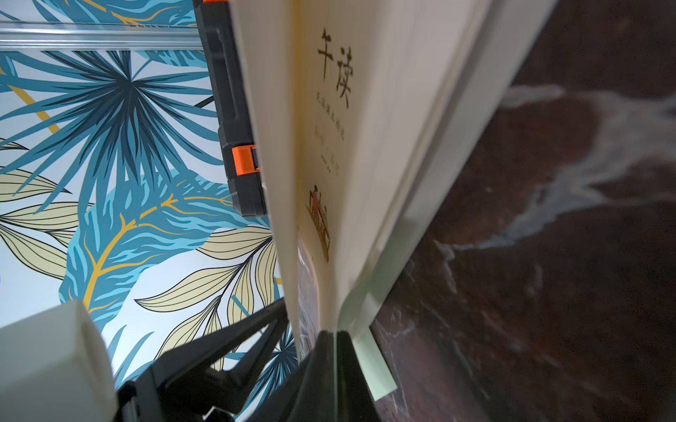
Question: Using depth, how far is point (95, 267) from point (239, 397) (millimeters)? Just the number.
Answer: 561

Question: At what distance from the camera does point (230, 205) appear (millimeters)? Just the number.
Answer: 594

Question: Is point (239, 397) further away from the camera than point (332, 347)? True or false?
Answer: true

Question: What is the depth value of point (416, 240) (millimeters)? Just the number.
Answer: 87

Question: Please determine how far apart point (332, 347) and point (416, 240) are. Report lengths in millimeters. Just the number.
Answer: 46

Question: Point (95, 267) is how far from the camera (millimeters)? Just the number.
Answer: 506

